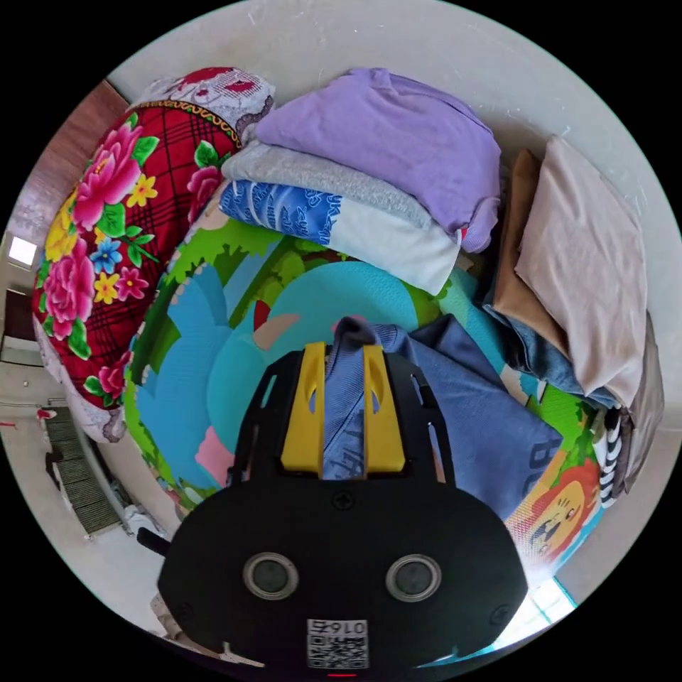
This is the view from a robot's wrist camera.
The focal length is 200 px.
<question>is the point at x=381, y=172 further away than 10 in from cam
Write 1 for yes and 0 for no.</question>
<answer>0</answer>
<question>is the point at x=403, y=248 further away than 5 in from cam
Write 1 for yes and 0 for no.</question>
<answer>1</answer>
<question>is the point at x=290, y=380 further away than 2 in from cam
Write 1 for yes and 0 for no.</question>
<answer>1</answer>
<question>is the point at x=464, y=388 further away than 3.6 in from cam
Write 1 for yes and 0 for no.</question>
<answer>1</answer>
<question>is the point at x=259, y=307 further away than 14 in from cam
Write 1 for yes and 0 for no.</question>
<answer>0</answer>
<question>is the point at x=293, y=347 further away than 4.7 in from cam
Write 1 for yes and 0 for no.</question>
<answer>1</answer>
